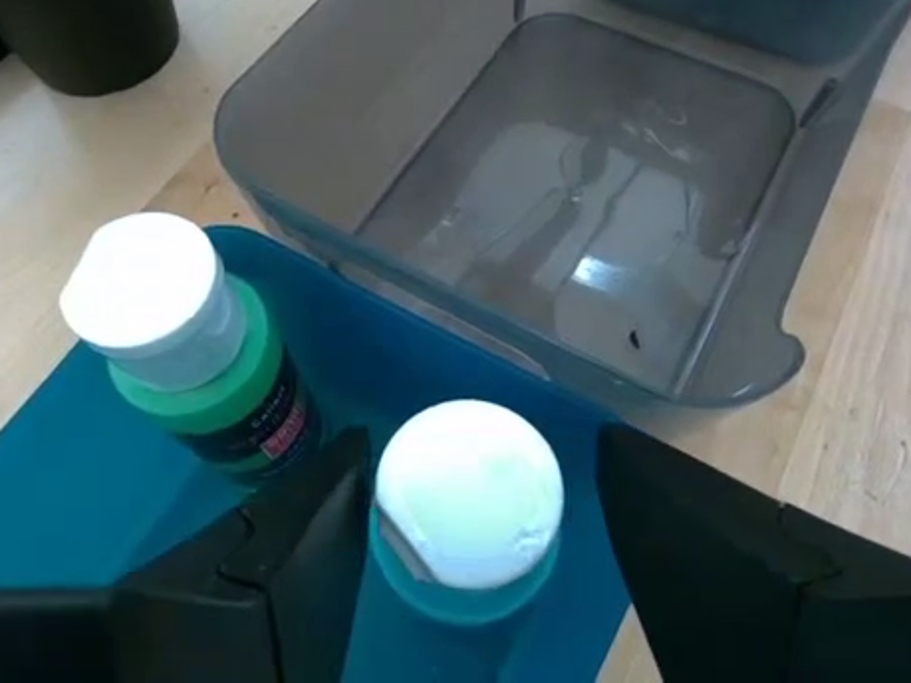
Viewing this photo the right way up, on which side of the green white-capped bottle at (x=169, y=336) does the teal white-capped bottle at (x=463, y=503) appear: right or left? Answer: right
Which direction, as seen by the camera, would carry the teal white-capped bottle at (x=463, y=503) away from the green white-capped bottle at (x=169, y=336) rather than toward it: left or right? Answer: right
